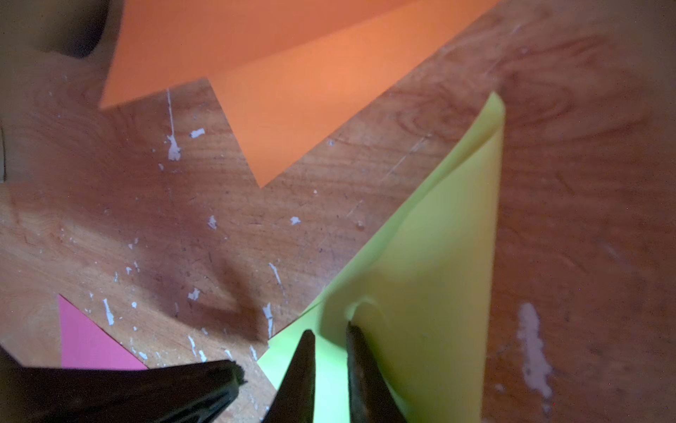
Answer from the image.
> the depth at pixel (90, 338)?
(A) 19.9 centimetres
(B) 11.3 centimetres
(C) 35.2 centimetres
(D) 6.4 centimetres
(A) 19.9 centimetres
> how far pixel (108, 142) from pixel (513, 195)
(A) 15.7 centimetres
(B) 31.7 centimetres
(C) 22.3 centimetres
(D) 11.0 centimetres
(C) 22.3 centimetres
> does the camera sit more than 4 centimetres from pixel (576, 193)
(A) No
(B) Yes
(B) Yes
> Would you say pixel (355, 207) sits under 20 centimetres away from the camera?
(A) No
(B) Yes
(B) Yes
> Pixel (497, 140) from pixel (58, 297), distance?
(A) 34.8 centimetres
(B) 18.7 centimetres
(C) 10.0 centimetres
(A) 34.8 centimetres
